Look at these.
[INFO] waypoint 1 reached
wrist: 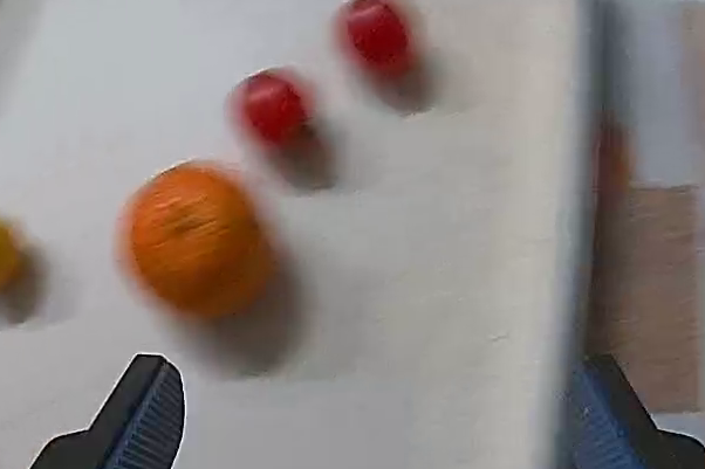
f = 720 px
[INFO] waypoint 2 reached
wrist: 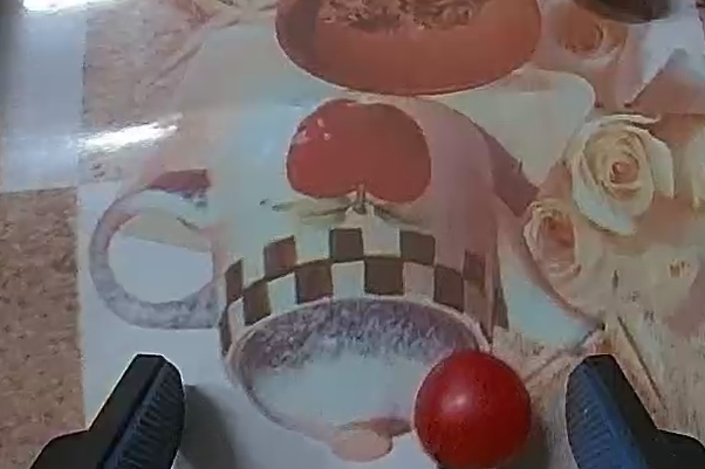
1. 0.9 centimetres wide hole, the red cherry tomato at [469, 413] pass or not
No.
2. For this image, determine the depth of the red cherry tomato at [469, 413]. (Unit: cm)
10.9 centimetres.
